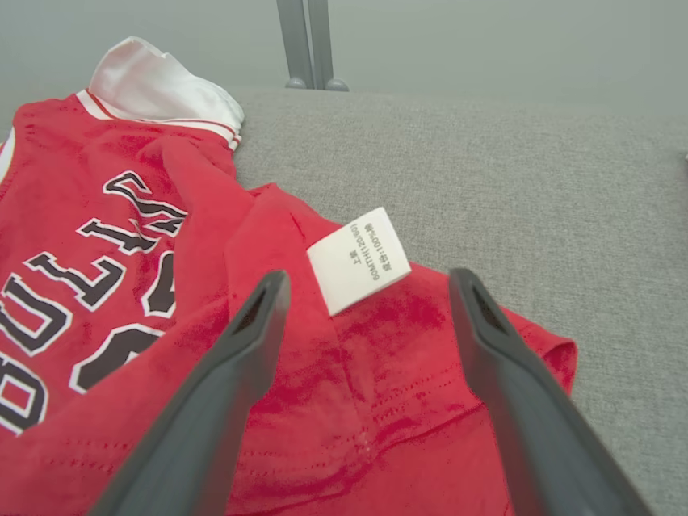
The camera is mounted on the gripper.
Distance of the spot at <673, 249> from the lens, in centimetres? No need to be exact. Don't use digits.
Twenty-one centimetres

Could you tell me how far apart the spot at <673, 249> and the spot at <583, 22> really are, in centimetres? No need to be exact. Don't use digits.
Forty-seven centimetres

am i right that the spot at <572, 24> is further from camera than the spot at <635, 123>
Yes

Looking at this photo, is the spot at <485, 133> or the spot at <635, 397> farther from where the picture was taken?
The spot at <485, 133>

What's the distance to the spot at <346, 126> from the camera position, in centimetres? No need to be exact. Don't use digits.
Thirty-one centimetres

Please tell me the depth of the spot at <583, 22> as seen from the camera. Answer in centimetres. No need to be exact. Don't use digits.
Fifty-two centimetres

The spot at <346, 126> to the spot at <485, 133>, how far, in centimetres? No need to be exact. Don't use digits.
Eleven centimetres

